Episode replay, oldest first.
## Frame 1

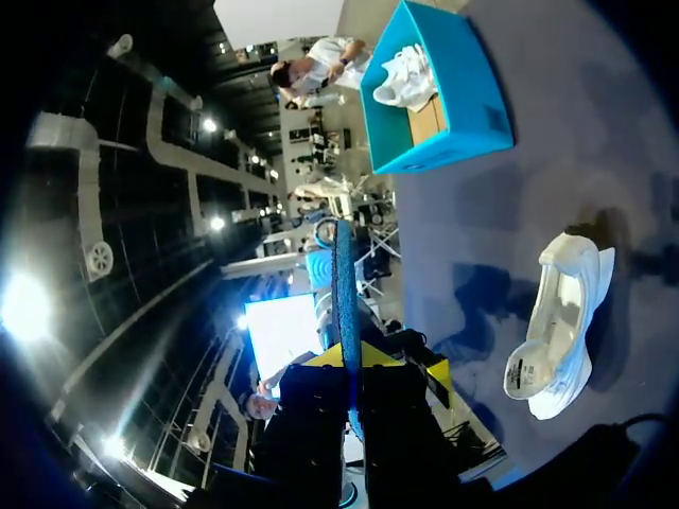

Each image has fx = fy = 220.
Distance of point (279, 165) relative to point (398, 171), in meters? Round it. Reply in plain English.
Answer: 7.4m or so.
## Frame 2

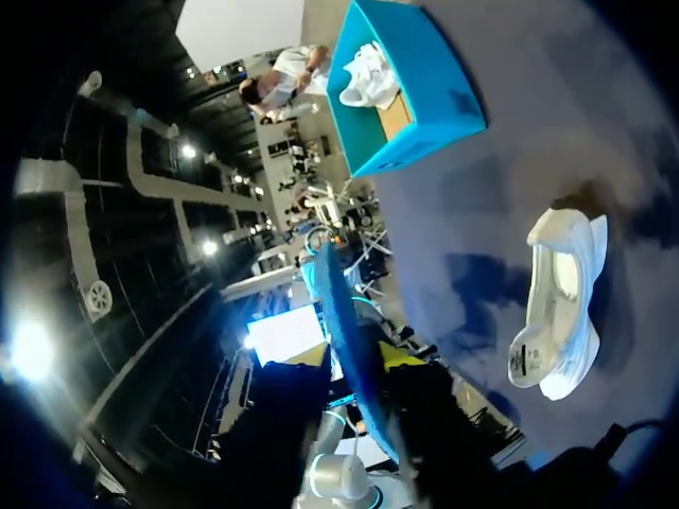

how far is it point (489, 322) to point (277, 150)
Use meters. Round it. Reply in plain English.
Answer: approx 7.3m
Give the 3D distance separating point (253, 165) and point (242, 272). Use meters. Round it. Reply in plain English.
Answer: I'd say 3.6m.
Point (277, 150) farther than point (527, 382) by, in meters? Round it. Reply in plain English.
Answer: That's about 6.0m.
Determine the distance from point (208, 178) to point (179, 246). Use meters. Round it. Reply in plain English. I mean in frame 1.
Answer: I'd say 2.3m.
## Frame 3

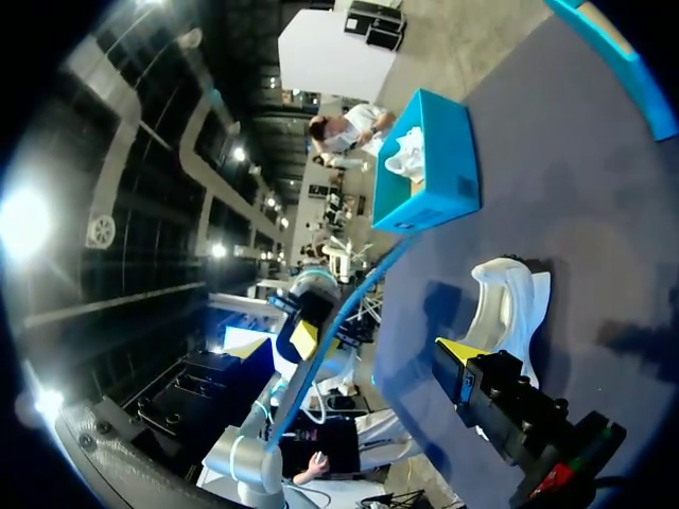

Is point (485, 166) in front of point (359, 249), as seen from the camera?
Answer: Yes
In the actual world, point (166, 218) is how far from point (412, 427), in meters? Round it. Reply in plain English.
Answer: Estimated: 5.8m.
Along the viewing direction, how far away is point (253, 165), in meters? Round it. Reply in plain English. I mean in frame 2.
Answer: 6.5m or so.
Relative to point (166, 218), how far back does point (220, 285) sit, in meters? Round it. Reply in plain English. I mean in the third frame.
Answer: 2.5m behind.
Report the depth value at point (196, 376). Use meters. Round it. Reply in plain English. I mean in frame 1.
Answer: It's roughly 4.1m from the lens.
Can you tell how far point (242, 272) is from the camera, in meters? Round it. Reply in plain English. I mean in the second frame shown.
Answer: 6.7m.
